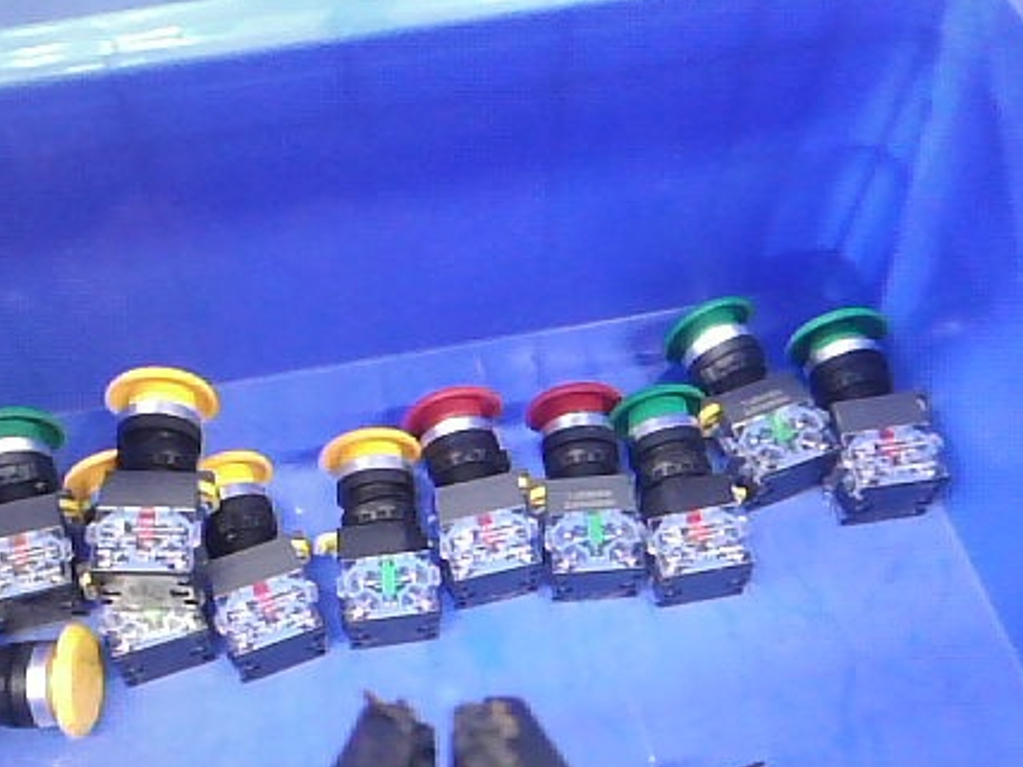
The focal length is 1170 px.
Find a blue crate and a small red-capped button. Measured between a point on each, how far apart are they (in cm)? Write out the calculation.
Blue crate: at (347, 204), depth ≈ 40.8 cm
Small red-capped button: at (582, 395), depth ≈ 43.7 cm
Gap across the image ≈ 10.6 cm
Depth gap = 43.7 - 40.8 = 2.9 cm
Straight-line distance = √(gap across the image² + depth gap²) = √(10.6² + 2.9²) = 11.0 cm
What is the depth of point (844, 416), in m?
0.434
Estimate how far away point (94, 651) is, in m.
0.400
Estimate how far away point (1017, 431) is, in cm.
39.0
